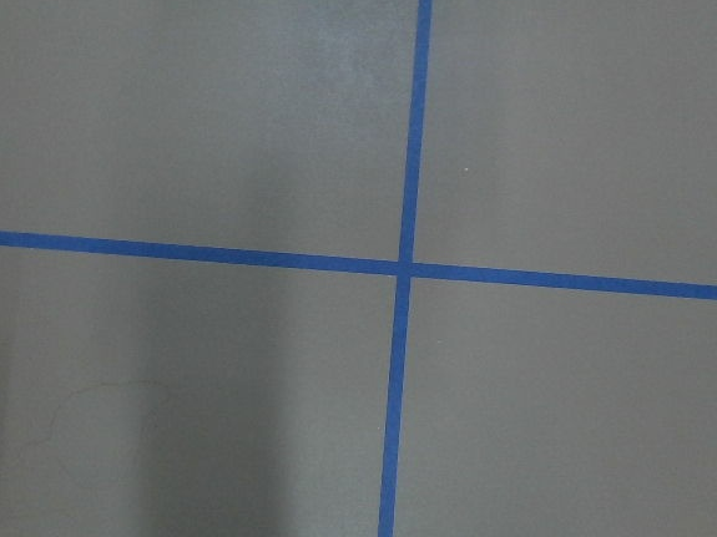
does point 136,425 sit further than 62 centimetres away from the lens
No

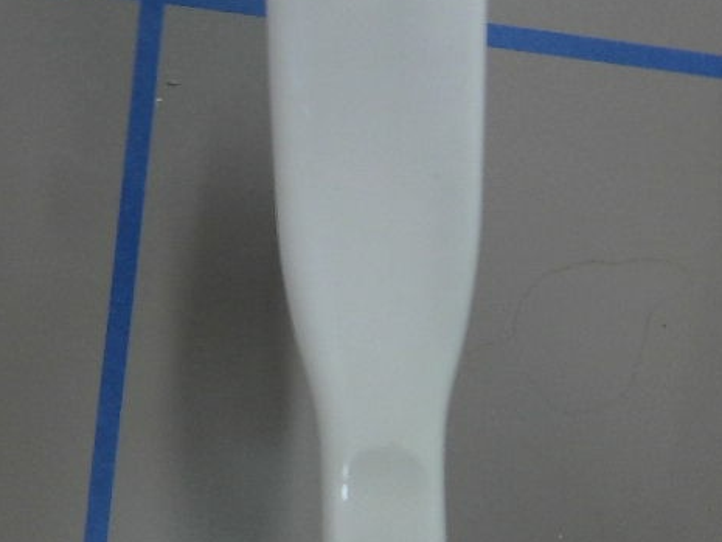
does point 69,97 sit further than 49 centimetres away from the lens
No

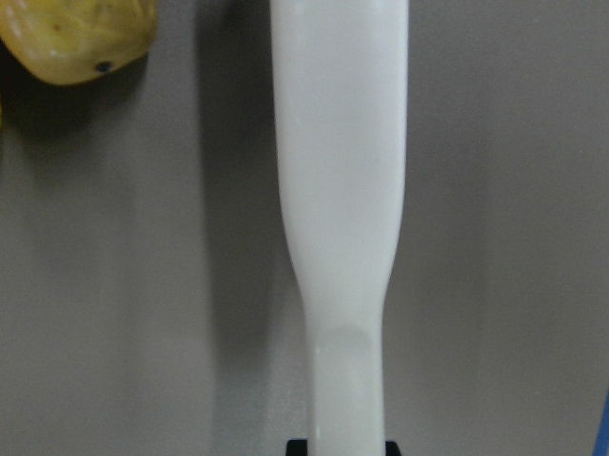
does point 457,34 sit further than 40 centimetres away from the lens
No

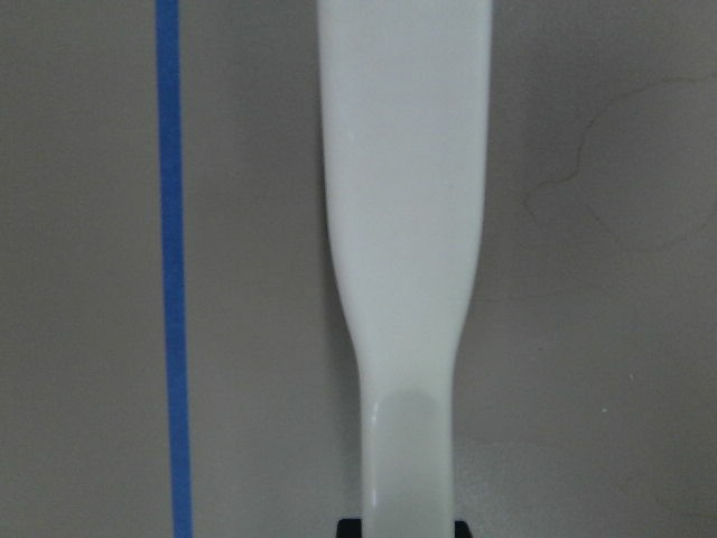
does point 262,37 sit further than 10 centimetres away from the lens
Yes

